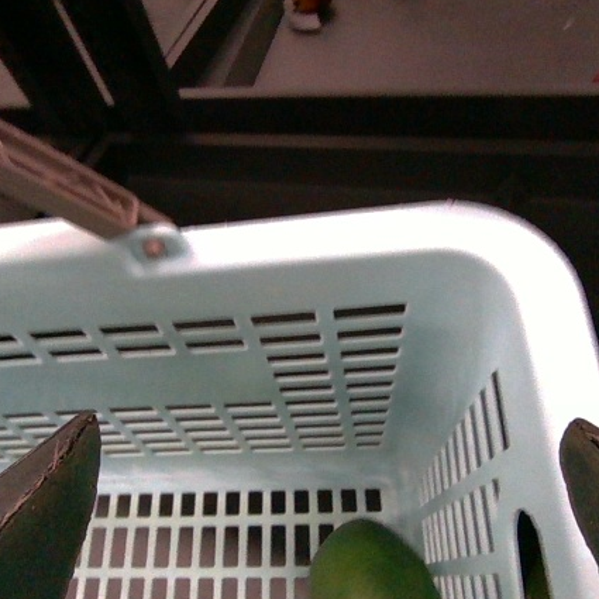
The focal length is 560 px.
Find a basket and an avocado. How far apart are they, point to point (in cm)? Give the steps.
Basket: at (257, 267), depth ≈ 17.9 cm
Avocado: at (375, 585), depth ≈ 26.6 cm
Gap in the image plane ≈ 15.4 cm
Depth gap = 26.6 - 17.9 = 8.7 cm
Straight-line distance = √(gap in the image plane² + depth gap²) = √(15.4² + 8.7²) = 17.7 cm
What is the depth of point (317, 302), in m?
0.193
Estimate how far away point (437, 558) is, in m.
0.271
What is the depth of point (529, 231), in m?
0.163
